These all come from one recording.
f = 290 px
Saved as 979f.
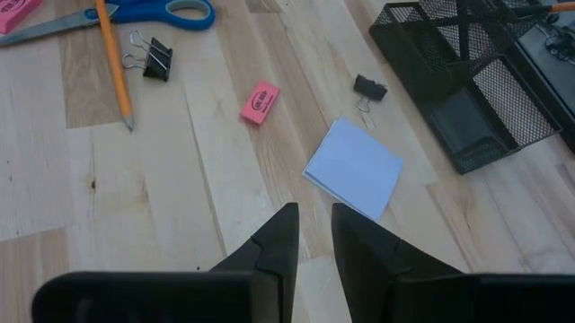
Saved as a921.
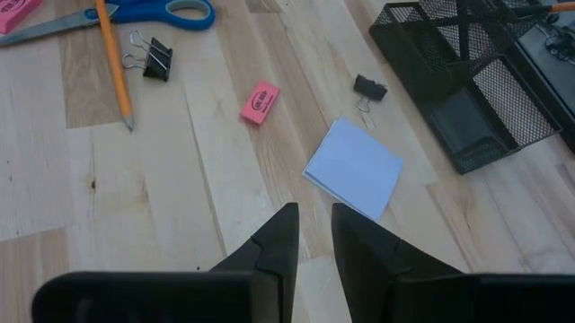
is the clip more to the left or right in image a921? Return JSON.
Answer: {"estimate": "left"}
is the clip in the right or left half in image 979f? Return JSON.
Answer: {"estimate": "left"}
